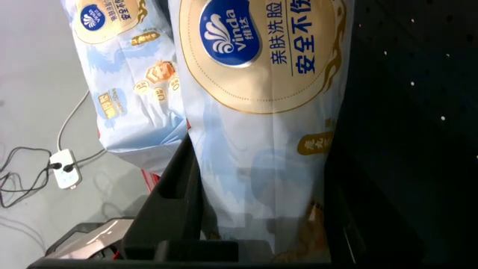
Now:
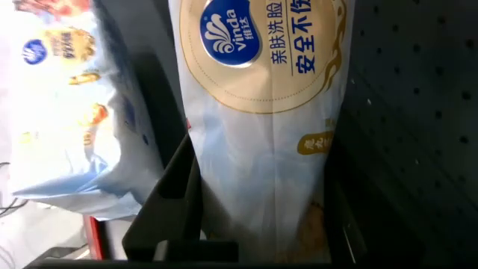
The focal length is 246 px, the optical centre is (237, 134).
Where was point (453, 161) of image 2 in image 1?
out of view
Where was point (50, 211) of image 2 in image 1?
[69, 191]
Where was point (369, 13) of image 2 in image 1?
out of view
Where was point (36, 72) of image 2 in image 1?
[97, 35]
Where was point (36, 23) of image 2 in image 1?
out of view
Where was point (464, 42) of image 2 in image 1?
out of view
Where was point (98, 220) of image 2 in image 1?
hidden
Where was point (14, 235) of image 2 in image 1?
[39, 214]
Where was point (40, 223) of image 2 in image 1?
[62, 203]
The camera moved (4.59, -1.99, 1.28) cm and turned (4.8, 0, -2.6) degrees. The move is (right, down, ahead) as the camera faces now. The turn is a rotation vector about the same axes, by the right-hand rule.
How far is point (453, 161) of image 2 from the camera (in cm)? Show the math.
In image 1: out of view, so can't triangulate
Estimated depth ~ 20.0 cm
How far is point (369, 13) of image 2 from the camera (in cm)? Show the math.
In image 1: out of view, so can't triangulate
Estimated depth ~ 23.2 cm
